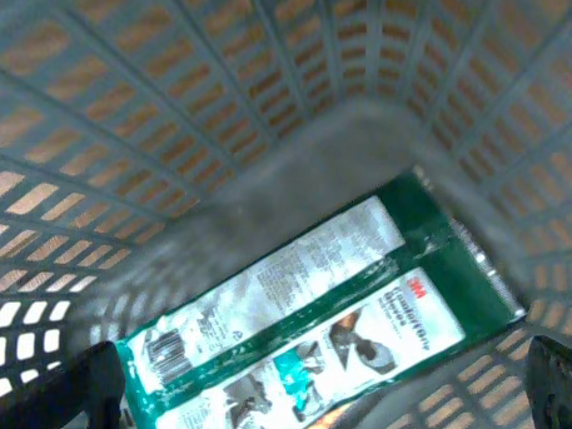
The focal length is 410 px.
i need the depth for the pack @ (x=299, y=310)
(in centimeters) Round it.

33 centimetres.

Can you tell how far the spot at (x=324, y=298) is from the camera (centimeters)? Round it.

33 centimetres.

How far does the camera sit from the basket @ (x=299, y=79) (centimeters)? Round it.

28 centimetres.

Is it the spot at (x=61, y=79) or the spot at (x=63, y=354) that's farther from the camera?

The spot at (x=63, y=354).

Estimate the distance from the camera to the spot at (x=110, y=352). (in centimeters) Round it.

10 centimetres.

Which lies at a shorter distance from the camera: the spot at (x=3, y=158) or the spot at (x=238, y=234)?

The spot at (x=3, y=158).

